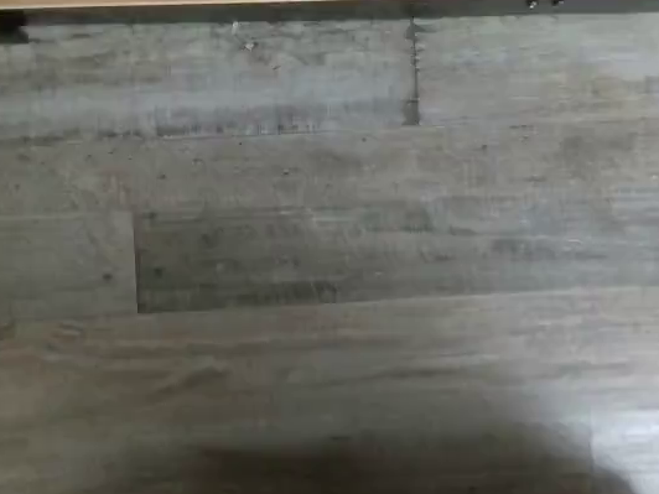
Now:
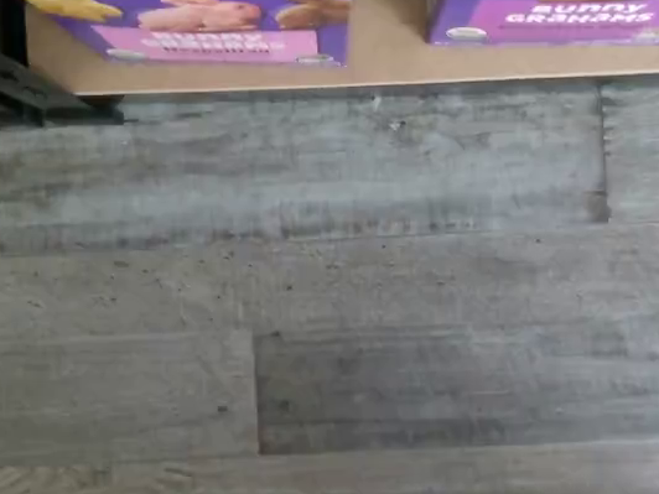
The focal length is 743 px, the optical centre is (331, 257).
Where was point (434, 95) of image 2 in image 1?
[281, 22]
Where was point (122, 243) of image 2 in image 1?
[24, 140]
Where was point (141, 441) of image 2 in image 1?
[40, 302]
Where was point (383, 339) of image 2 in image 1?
[239, 219]
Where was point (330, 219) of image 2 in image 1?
[196, 121]
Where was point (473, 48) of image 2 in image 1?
out of view
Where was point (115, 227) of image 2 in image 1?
[19, 127]
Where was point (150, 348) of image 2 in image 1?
[47, 226]
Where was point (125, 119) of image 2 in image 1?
[29, 39]
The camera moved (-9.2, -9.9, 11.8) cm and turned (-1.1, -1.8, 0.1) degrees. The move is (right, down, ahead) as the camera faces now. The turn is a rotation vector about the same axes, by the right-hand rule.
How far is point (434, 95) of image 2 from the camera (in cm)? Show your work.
Match in image 1: (281, 22)
Lens distortion: small
With the camera's turn undone = (281, 22) rotated by (1.1, 1.8, -0.1) degrees = (304, 7)
Parallax in x = 304 − 434 = -130 px
Pixels from centre = 304 − 331 = -27 px
Depth = (focal length × move right − pixels from centre × move ahead) ÷ parallax = (743 × (-9.2) − (-27) × 11.8) ÷ (-130) = (-6835.6 − (-318.6)) ÷ (-130) = -6517 ÷ (-130) = 50.1 cm
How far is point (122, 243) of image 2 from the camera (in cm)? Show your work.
Match in image 1: (24, 140)
Lens distortion: small
With the camera's turn undone = (24, 140) rotated by (1.1, 1.8, -0.1) degrees = (50, 127)
Parallax in y = 127 − 243 = -116 px
Pixels from centre = 127 − 257 = -130 px
Depth = (focal length × move down − pixels from centre × move ahead) ÷ parallax = (743 × (-9.9) − (-130) × 11.8) ÷ (-116) = (-7355.7 − (-1534)) ÷ (-116) = -5821.7 ÷ (-116) = 50.2 cm
